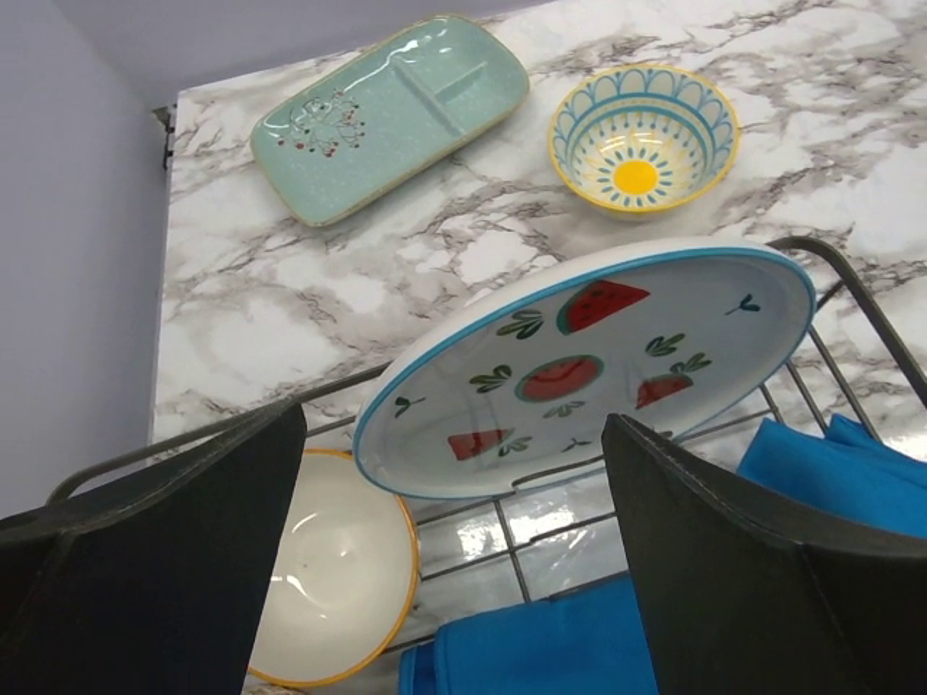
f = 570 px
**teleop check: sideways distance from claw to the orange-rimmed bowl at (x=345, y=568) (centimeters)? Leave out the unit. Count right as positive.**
-5.6

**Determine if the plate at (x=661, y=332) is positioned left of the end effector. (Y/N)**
N.

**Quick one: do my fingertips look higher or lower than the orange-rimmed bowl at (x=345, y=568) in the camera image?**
Higher.

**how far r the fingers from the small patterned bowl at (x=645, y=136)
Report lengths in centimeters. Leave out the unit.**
35.4

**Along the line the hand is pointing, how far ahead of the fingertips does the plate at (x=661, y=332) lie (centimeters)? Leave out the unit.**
8.0

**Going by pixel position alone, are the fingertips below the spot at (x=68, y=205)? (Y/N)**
Y.

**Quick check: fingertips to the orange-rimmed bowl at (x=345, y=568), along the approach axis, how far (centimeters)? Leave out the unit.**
2.1

